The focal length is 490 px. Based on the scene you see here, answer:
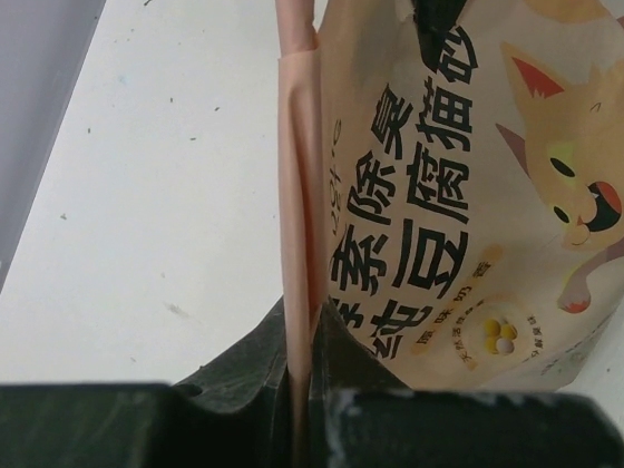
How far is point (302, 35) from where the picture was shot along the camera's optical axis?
9.9cm

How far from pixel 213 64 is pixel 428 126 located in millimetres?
336

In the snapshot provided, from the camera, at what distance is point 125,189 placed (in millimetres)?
509

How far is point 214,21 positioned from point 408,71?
0.350 metres

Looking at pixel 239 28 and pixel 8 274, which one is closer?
pixel 239 28

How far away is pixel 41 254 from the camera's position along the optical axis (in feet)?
1.869

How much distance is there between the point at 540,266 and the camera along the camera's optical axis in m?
0.205

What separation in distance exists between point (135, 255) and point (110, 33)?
0.834 ft

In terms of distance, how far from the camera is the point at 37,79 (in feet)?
1.904

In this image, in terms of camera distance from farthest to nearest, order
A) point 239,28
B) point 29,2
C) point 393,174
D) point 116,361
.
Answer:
point 29,2
point 116,361
point 239,28
point 393,174

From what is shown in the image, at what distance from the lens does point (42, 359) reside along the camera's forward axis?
0.551 m

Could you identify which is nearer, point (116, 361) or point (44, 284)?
point (116, 361)

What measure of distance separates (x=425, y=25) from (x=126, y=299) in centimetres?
41.3

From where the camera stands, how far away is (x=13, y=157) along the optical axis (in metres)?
0.595

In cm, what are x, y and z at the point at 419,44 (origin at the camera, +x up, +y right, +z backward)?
(7.0, 4.0, -17.9)

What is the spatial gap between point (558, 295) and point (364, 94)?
0.417 feet

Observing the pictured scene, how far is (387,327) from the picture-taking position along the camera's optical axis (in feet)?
0.594

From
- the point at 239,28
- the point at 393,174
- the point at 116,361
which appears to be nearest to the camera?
the point at 393,174

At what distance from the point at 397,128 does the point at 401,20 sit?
3.8cm

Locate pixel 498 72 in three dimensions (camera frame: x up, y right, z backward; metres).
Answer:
(0.067, 0.078, -0.200)

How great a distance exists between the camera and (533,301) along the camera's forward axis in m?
0.207

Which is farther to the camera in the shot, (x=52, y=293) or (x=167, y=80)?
(x=52, y=293)

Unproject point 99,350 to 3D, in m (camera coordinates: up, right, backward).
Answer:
(-0.121, -0.220, -0.504)
